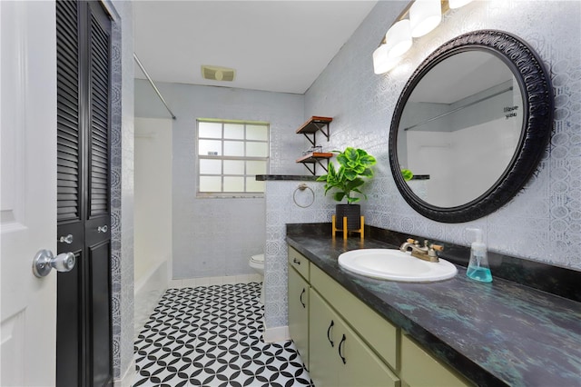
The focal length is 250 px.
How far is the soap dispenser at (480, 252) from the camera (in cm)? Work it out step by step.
Opposite edges: (471, 228), (480, 282)
Physical span ≈ 19.8 cm
Span in the image = √((480 - 471)² + (282 - 228)²) = 55 px
Depth = focal length · physical span / span in the image = 250 · 19.8 / 55 = 90.0 cm
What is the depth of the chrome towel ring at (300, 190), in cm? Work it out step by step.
Opposite edges: (303, 183), (303, 208)
Physical span ≈ 19.2 cm
Span in the image = 208 - 183 = 25 px
Depth = focal length · physical span / span in the image = 250 · 19.2 / 25 = 192.0 cm
